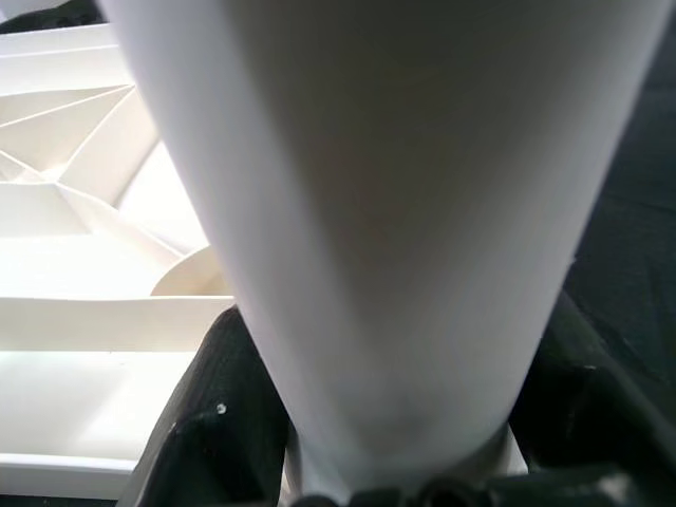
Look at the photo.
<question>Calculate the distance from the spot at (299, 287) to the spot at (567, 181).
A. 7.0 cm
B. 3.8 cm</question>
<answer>B</answer>
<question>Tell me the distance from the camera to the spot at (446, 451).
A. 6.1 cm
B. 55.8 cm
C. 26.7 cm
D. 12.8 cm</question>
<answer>A</answer>
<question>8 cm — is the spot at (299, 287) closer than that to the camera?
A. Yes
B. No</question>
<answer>A</answer>
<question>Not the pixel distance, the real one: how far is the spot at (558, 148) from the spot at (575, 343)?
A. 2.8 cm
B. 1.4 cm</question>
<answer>A</answer>
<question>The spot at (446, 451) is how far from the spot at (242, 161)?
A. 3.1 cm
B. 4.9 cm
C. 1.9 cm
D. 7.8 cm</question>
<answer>B</answer>
